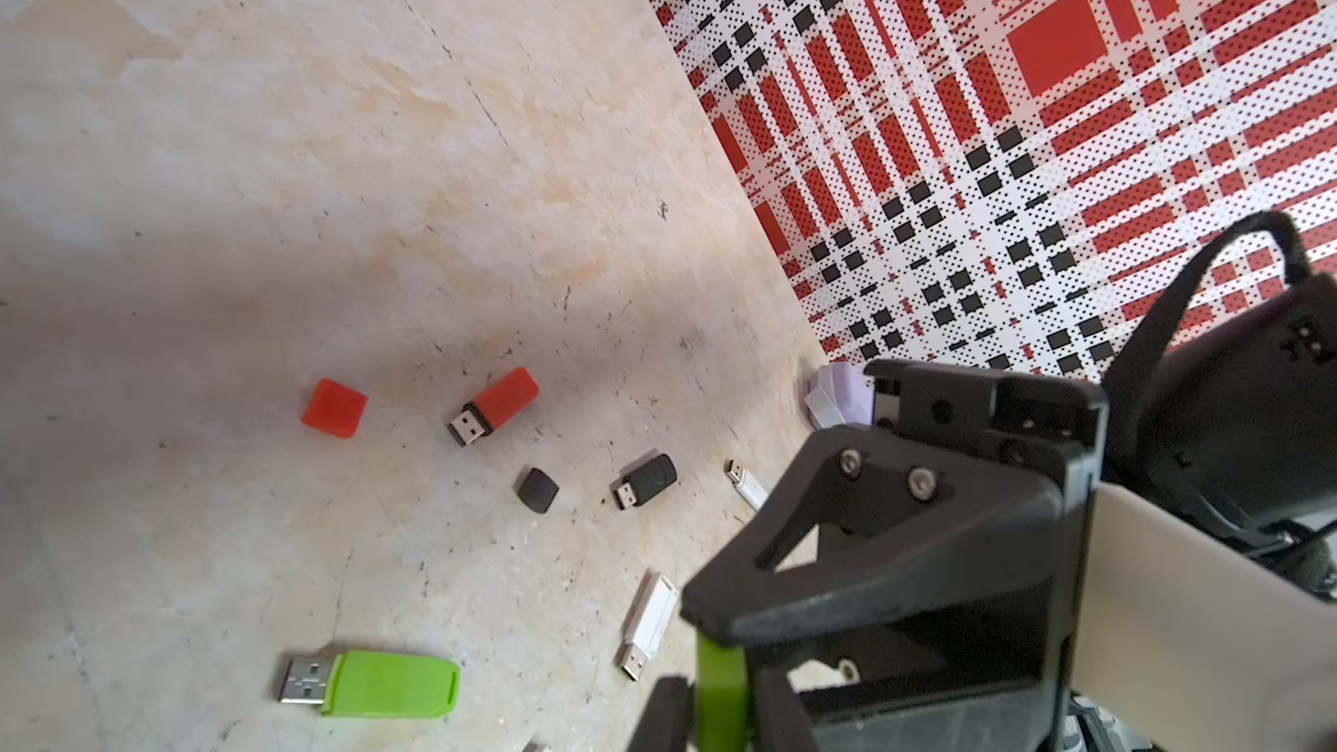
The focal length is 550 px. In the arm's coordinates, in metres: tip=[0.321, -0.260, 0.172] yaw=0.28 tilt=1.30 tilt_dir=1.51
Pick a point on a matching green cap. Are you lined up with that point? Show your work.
Matching green cap: at (722, 713)
Going straight down, the gripper lands at: (719, 701)
Gap right in the image ≈ -0.003 m
Gap up in the image ≈ -0.002 m
Image right, in the arm's axes = (cos(yaw), sin(yaw)) = (cos(0.28), sin(0.28)) = (0.961, 0.276)
Image up, in the arm's axes = (-sin(yaw), cos(yaw)) = (-0.276, 0.961)
Move = gap right * image right + gap up * image up = -0.003 * (0.961, 0.276) + (-0.002) * (-0.276, 0.961) = (-0.002, -0.003) m
Goal = tip + move = (0.321, -0.260) + (-0.002, -0.003) = (0.319, -0.263) m
Length of the move = sqrt((-0.002)^2 + (-0.003)^2) = 0.004 m
Lined up (within 0.02 m)? 0.004 < 0.02, so yes
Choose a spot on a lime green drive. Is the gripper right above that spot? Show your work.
Lime green drive: at (388, 684)
Going straight down, the gripper lands at: (719, 701)
Gap right in the image ≈ 0.007 m (as if seen from straight overhead; perspective puts the point's pixel left of the landing spot)
Gap up in the image ≈ 0.026 m
Image right, in the arm's axes = (cos(yaw), sin(yaw)) = (cos(0.28), sin(0.28)) = (0.961, 0.276)
Image up, in the arm's axes = (-sin(yaw), cos(yaw)) = (-0.276, 0.961)
Move = gap right * image right + gap up * image up = 0.007 * (0.961, 0.276) + 0.026 * (-0.276, 0.961) = (0.000, 0.027) m
Goal = tip + move = (0.321, -0.260) + (0.000, 0.027) = (0.321, -0.233) m
Length of the move = sqrt(0.000^2 + 0.027^2) = 0.027 m
Lined up (within 0.02 m)? 0.027 >= 0.02, so no
